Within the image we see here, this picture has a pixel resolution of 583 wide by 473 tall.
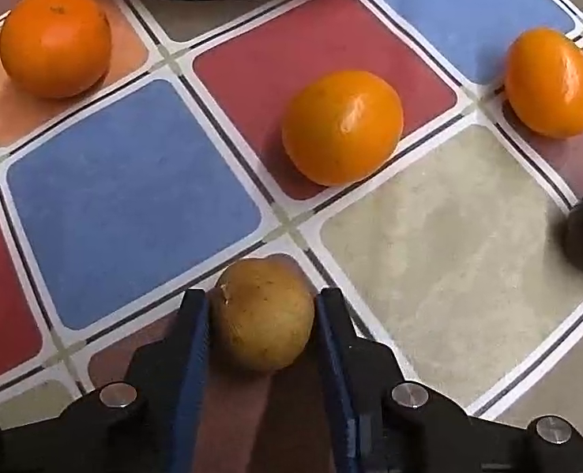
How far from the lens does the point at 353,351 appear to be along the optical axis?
9.3 cm

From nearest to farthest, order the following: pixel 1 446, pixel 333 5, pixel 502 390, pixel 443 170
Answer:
pixel 1 446, pixel 502 390, pixel 443 170, pixel 333 5

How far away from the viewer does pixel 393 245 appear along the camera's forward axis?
0.138 meters

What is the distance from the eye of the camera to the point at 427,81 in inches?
6.11

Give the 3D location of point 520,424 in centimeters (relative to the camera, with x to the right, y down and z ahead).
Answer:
(6.4, 5.4, 12.0)

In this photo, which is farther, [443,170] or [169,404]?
[443,170]

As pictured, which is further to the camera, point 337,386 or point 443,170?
point 443,170

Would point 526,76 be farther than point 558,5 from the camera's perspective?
No

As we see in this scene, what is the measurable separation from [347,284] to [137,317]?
0.059 metres

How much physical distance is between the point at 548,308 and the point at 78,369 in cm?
13.7

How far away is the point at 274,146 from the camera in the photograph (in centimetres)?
14.9

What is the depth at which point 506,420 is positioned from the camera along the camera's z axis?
0.394ft

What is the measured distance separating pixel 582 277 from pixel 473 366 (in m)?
0.046

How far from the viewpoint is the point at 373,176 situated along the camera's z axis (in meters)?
0.145

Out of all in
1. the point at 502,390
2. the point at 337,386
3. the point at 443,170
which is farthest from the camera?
the point at 443,170

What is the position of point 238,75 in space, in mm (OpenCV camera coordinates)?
(-18, -54, 158)

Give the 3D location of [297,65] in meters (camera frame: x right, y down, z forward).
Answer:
(0.002, -0.058, 0.158)

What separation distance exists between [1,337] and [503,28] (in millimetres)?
207

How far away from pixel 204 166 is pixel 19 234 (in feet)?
0.215

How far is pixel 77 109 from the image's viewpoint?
0.511 ft

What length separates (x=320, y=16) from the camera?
0.165 m

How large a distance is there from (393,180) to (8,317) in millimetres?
126

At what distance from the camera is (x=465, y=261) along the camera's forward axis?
135 mm
